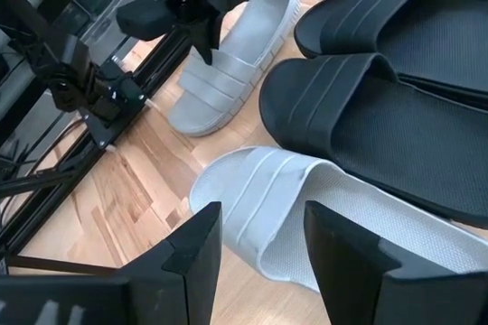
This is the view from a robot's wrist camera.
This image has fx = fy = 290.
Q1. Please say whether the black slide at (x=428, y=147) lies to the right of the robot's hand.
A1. yes

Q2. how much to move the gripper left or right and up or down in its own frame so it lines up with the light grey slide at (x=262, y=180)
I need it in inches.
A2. right: 0.3 in and down: 1.4 in

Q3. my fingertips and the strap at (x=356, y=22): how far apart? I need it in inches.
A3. about 8.3 in

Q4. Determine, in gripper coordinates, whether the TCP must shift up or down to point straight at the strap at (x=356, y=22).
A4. up

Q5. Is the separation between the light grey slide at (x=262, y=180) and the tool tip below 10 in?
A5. yes

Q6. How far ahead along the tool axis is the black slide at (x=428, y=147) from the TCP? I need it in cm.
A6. about 10.5 cm

